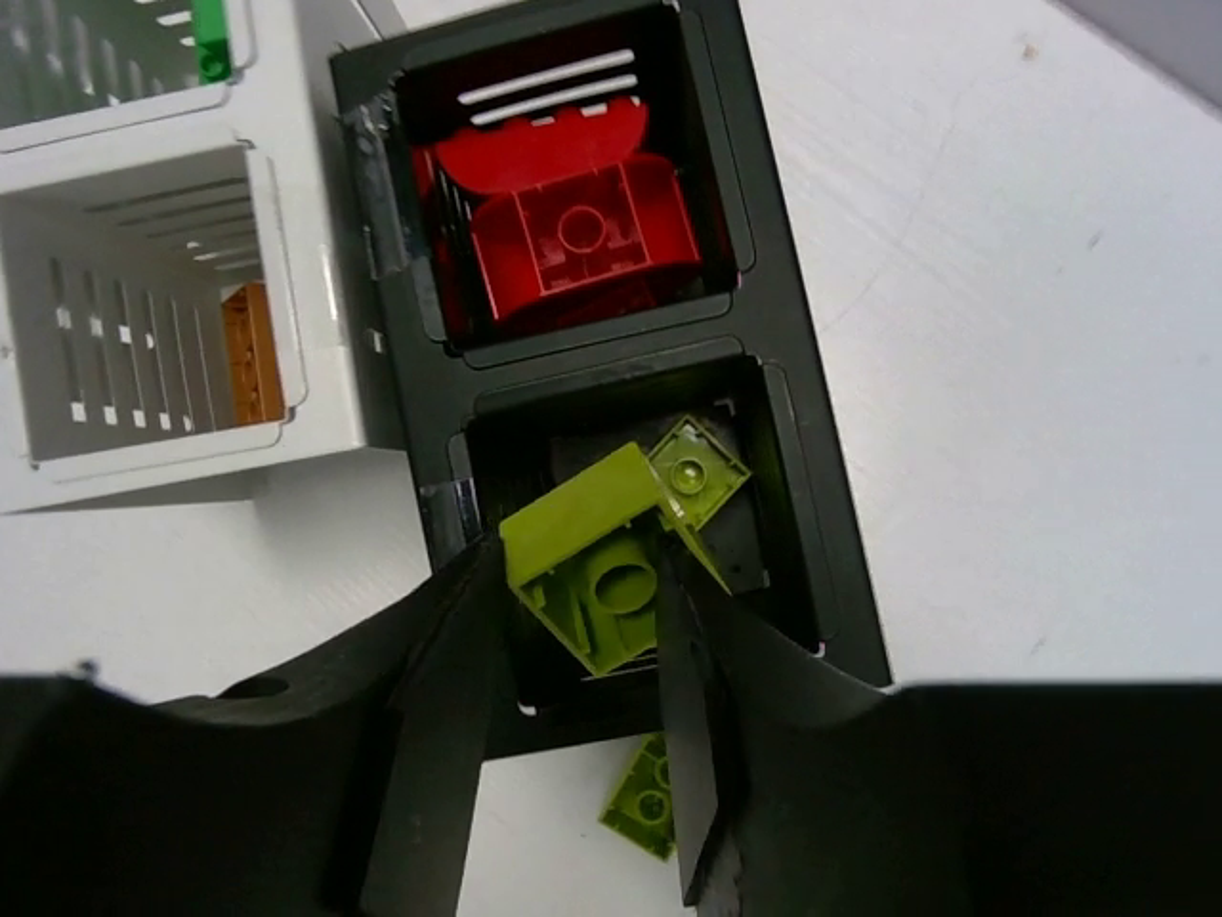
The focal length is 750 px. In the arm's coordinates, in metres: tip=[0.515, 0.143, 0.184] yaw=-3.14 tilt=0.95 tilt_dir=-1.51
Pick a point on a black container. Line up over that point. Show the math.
Black container: at (506, 411)
Going straight down, the gripper lands at: (579, 552)
Gap right in the image ≈ -0.024 m
Gap up in the image ≈ 0.034 m
Image right, in the arm's axes = (cos(yaw), sin(yaw)) = (cos(-3.14), sin(-3.14)) = (-1.000, -0.002)
Image up, in the arm's axes = (-sin(yaw), cos(yaw)) = (0.002, -1.000)
Move = gap right · image right + gap up · image up = -0.024 · (-1.000, -0.002) + 0.034 · (0.002, -1.000) = (0.024, -0.034) m
Goal = tip + move = (0.515, 0.143) + (0.024, -0.034) = (0.539, 0.109) m
Distance to move = √(0.024² + (-0.034)²) = 0.042 m
Lined up before moving (within 0.02 m)? 0.042 ≥ 0.02, so no
